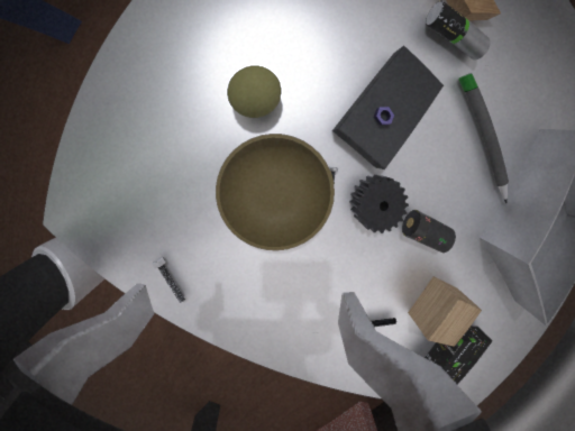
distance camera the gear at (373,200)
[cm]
18.4 centimeters.

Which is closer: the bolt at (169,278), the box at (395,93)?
The box.

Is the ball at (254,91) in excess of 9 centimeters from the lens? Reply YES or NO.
YES.

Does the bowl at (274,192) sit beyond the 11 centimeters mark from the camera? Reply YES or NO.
YES.

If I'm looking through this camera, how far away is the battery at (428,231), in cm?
18.8 centimeters.

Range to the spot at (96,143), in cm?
18.1 centimeters.

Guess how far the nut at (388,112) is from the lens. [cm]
16.2 centimeters.

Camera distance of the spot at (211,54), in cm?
16.8 centimeters.

